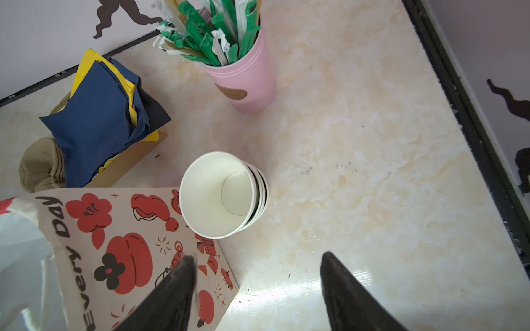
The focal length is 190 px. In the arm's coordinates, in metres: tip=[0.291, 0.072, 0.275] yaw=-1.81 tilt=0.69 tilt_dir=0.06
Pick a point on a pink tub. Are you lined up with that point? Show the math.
Pink tub: pixel (245, 80)
Spot straight below the gripper: (289, 213)
Error right in the picture ≈ -0.049 m
Error up in the picture ≈ 0.188 m
Picture right, in the arm's axes = (cos(yaw), sin(yaw)) = (cos(-1.81), sin(-1.81)) = (-0.237, -0.972)
Picture up, in the arm's axes = (-sin(yaw), cos(yaw)) = (0.972, -0.237)
Move = error right × picture right + error up × picture up = -0.049 × (-0.237, -0.972) + 0.188 × (0.972, -0.237) = (0.194, 0.003) m
Goal = tip + move = (0.291, 0.072) + (0.194, 0.003) = (0.485, 0.075) m
Length of the move = √(0.194² + 0.003²) = 0.194 m
Lined up (within 0.02 m)? 0.194 ≥ 0.02, so no
